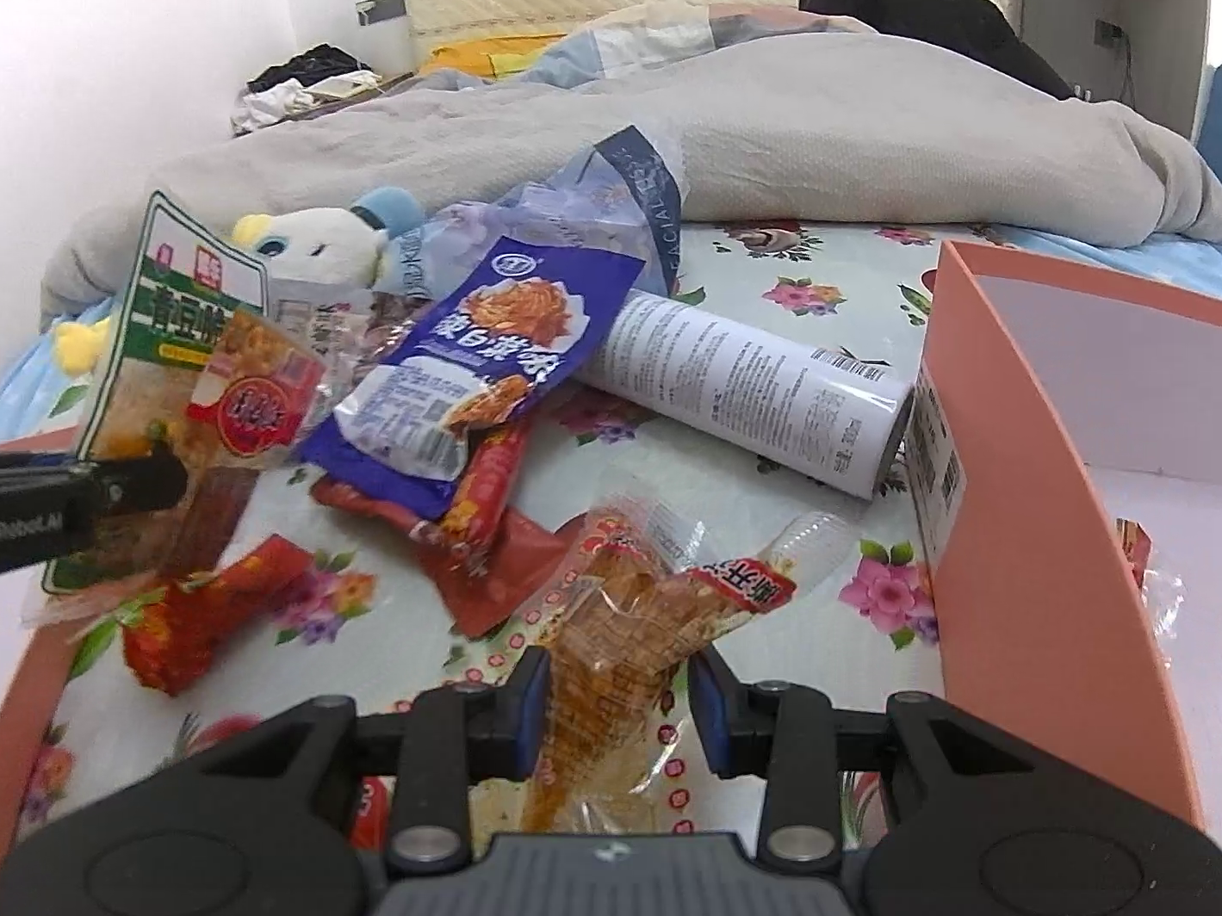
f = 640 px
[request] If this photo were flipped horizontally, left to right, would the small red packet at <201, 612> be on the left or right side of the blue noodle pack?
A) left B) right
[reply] B)
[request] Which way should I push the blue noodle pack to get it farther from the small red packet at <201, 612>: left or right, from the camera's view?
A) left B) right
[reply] B)
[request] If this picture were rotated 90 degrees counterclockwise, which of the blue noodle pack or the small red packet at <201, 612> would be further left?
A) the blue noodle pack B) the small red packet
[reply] A)
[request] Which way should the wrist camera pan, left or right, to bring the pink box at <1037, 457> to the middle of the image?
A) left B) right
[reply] B)
